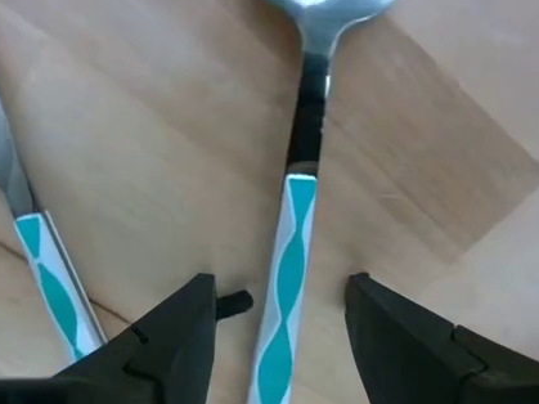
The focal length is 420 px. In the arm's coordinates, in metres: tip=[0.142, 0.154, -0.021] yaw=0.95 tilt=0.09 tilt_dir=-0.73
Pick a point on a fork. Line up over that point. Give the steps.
Fork: pixel (295, 201)
Spot straight below the gripper: (291, 297)
Gap right in the picture ~ -0.001 m
Gap up in the picture ~ 0.029 m
Picture right, in the arm's axes = (cos(yaw), sin(yaw)) = (cos(0.95), sin(0.95)) = (0.582, 0.813)
Picture up, in the arm's axes = (-sin(yaw), cos(yaw)) = (-0.813, 0.582)
Move = gap right * picture right + gap up * picture up = -0.001 * (0.582, 0.813) + 0.029 * (-0.813, 0.582) = (-0.024, 0.016) m
Target = tip + move = (0.142, 0.154) + (-0.024, 0.016) = (0.118, 0.170) m
Distance to move = sqrt((-0.024)**2 + 0.016**2) = 0.029 m
Lined up before moving (within 0.02 m)? 0.029 >= 0.02, so no
